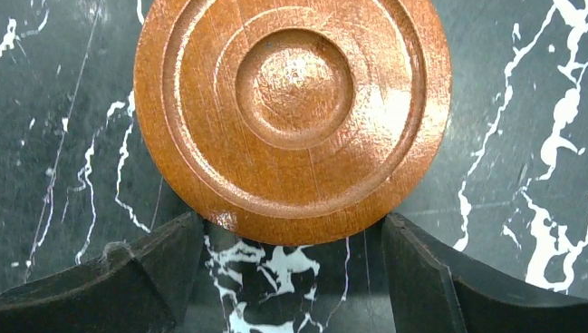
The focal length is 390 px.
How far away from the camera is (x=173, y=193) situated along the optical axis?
15.3 centimetres

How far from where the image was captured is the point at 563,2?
0.450ft

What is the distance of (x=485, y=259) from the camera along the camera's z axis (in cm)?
15.2

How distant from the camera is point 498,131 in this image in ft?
0.474

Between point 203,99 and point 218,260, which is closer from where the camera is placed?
point 203,99

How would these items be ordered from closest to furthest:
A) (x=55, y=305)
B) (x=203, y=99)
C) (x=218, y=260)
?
(x=55, y=305) → (x=203, y=99) → (x=218, y=260)

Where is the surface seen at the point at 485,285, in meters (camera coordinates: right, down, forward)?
(0.038, 0.023, 0.075)

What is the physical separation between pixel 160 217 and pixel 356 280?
81 mm

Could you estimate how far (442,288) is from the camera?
0.080 meters

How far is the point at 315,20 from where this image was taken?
0.130 metres

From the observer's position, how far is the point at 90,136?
15.1 centimetres

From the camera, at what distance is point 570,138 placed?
5.66 inches

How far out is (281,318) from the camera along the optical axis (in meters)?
0.159

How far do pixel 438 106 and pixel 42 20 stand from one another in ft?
0.474

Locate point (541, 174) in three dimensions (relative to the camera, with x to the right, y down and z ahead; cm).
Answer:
(9.5, 0.3, 14.6)

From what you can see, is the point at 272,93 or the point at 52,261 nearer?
the point at 272,93

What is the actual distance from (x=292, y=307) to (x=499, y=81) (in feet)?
0.387

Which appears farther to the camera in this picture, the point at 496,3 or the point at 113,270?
the point at 496,3

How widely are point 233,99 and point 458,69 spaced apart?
82 millimetres

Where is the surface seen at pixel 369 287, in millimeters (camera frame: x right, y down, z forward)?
(30, 48, 155)

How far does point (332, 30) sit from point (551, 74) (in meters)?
0.084

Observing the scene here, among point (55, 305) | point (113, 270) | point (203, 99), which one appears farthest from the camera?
point (203, 99)
